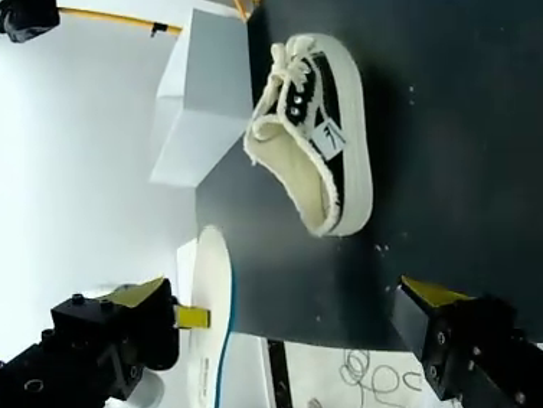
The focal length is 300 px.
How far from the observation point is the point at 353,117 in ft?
1.015

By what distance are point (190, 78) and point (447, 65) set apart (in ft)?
1.428

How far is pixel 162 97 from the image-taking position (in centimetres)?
86.4

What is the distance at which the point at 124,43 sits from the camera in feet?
5.322

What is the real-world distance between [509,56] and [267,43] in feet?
1.530

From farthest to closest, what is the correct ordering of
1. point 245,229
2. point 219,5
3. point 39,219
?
point 219,5 → point 39,219 → point 245,229

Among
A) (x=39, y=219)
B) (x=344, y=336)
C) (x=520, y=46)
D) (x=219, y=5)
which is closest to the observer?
(x=520, y=46)

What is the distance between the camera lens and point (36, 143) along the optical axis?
128.9 centimetres

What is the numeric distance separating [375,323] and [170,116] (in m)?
0.781

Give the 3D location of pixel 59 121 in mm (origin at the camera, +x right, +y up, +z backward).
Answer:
(-1207, 431, -1373)

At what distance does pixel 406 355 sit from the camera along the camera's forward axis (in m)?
1.023

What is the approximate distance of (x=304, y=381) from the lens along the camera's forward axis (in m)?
1.572

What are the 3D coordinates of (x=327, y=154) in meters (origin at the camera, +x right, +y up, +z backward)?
(0.055, 0.048, -0.293)

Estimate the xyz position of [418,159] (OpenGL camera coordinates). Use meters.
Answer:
(0.137, 0.040, -0.258)

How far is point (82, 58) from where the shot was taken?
1.475 metres

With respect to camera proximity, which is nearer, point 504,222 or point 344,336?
point 504,222

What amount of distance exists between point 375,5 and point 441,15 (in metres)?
0.105

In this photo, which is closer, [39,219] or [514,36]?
[514,36]

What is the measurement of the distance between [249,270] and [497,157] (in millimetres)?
444

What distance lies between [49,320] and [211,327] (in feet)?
4.726

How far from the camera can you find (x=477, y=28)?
19.0 centimetres

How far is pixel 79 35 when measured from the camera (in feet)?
4.814

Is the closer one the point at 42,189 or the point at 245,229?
the point at 245,229
